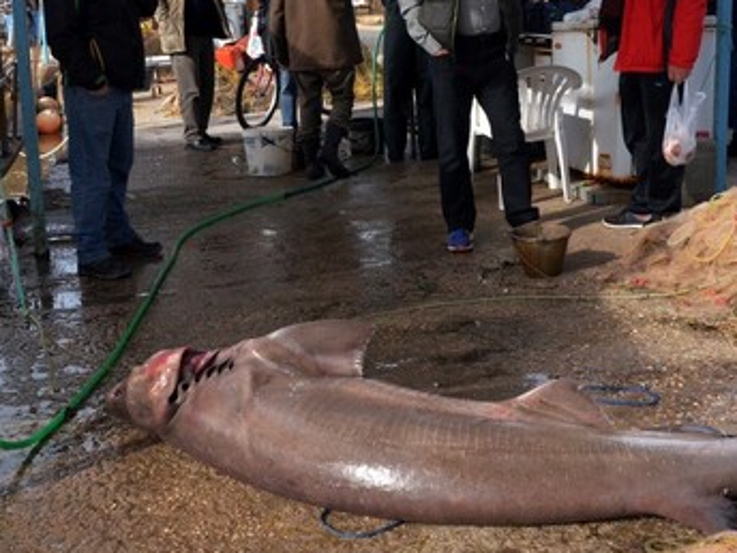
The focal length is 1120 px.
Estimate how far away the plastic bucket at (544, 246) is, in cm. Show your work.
Edge pixels: (509, 234), (572, 234)
Physical size ~ 33.2 cm
Size in pixels = 572 - 509 = 63 px
Distance = focal length * physical size / size in pixels = 1120 * 33.2 / 63 = 590.2 cm
